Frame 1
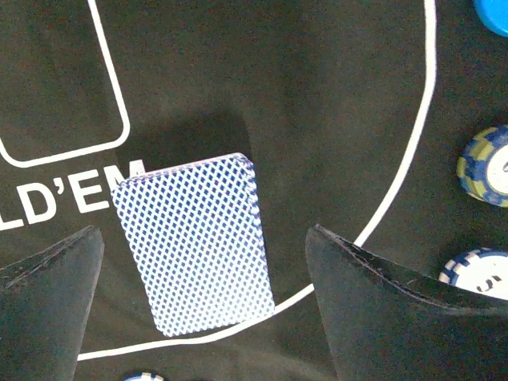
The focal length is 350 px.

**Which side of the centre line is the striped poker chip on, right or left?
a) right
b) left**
a

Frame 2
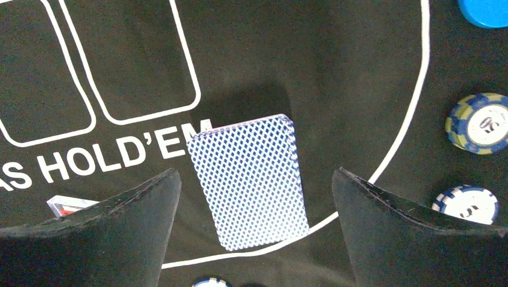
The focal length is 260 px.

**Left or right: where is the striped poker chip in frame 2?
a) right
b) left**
a

